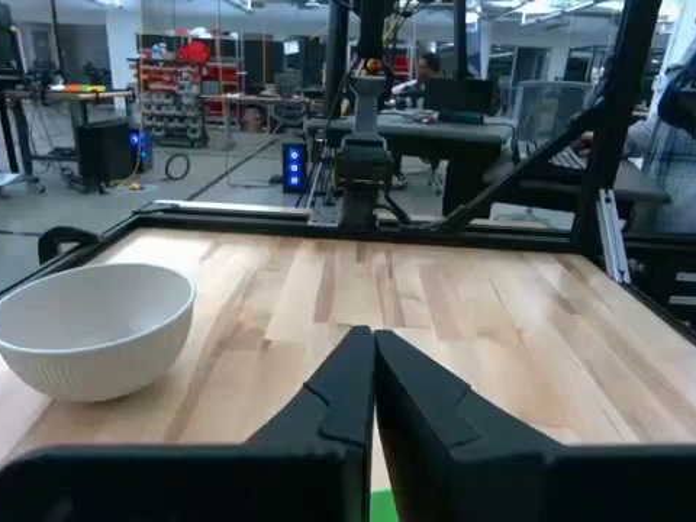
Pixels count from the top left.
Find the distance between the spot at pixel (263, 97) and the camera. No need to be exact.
roughly 4.4 m
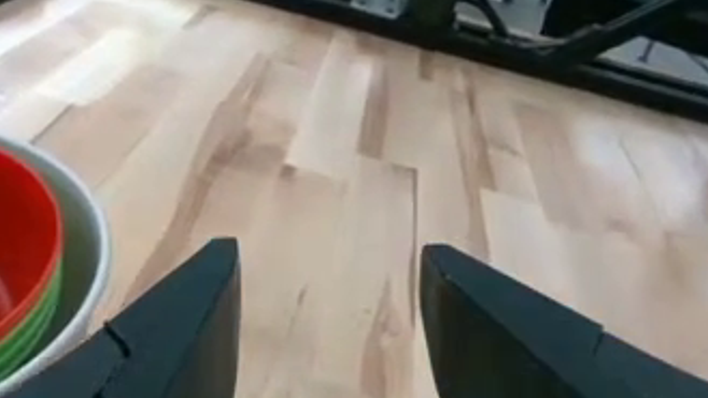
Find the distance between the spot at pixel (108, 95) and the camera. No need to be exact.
roughly 0.5 m
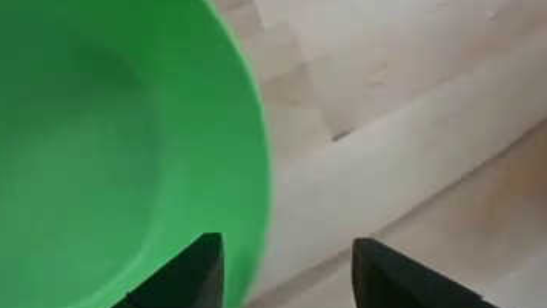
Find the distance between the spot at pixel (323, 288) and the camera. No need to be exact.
roughly 0.2 m
